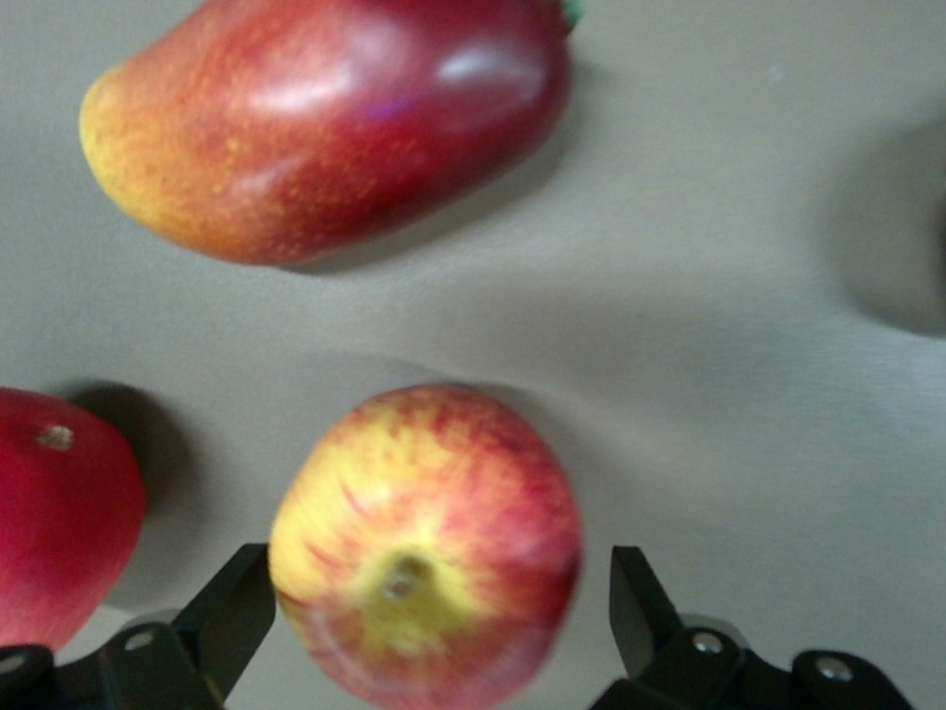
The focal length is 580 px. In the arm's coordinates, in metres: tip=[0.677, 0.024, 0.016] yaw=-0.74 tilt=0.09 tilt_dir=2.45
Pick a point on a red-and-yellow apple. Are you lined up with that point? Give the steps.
Red-and-yellow apple: pixel (429, 561)
Going straight down, the gripper lands at: (441, 578)
Error right in the image ~ 0.005 m, after correcting for the viewing angle (in raw pixels, the point is left of the landing spot)
Error up in the image ~ 0.025 m
Image right, in the arm's axes = (cos(yaw), sin(yaw)) = (cos(-0.74), sin(-0.74)) = (0.738, -0.674)
Image up, in the arm's axes = (-sin(yaw), cos(yaw)) = (0.674, 0.738)
Move = error right * image right + error up * image up = 0.005 * (0.738, -0.674) + 0.025 * (0.674, 0.738) = (0.021, 0.015) m
Target = tip + move = (0.677, 0.024) + (0.021, 0.015) = (0.698, 0.039) m
Length of the move = sqrt(0.021**2 + 0.015**2) = 0.026 m
Lined up (within 0.02 m)? 0.026 >= 0.02, so no
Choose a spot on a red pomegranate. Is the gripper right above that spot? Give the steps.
Red pomegranate: pixel (61, 516)
Going straight down, the gripper lands at: (441, 578)
Error right in the image ~ -0.090 m
Error up in the image ~ 0.027 m
Image right, in the arm's axes = (cos(yaw), sin(yaw)) = (cos(-0.74), sin(-0.74)) = (0.738, -0.674)
Image up, in the arm's axes = (-sin(yaw), cos(yaw)) = (0.674, 0.738)
Move = error right * image right + error up * image up = -0.090 * (0.738, -0.674) + 0.027 * (0.674, 0.738) = (-0.048, 0.081) m
Target = tip + move = (0.677, 0.024) + (-0.048, 0.081) = (0.629, 0.105) m
Length of the move = sqrt((-0.048)**2 + 0.081**2) = 0.094 m
Lined up (within 0.02 m)? 0.094 >= 0.02, so no
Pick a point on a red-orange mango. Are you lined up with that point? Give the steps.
Red-orange mango: pixel (325, 120)
Going straight down, the gripper lands at: (441, 578)
Error right in the image ~ -0.016 m
Error up in the image ~ 0.117 m
Image right, in the arm's axes = (cos(yaw), sin(yaw)) = (cos(-0.74), sin(-0.74)) = (0.738, -0.674)
Image up, in the arm's axes = (-sin(yaw), cos(yaw)) = (0.674, 0.738)
Move = error right * image right + error up * image up = -0.016 * (0.738, -0.674) + 0.117 * (0.674, 0.738) = (0.067, 0.097) m
Target = tip + move = (0.677, 0.024) + (0.067, 0.097) = (0.744, 0.121) m
Length of the move = sqrt(0.067**2 + 0.097**2) = 0.118 m
Lined up (within 0.02 m)? 0.118 >= 0.02, so no
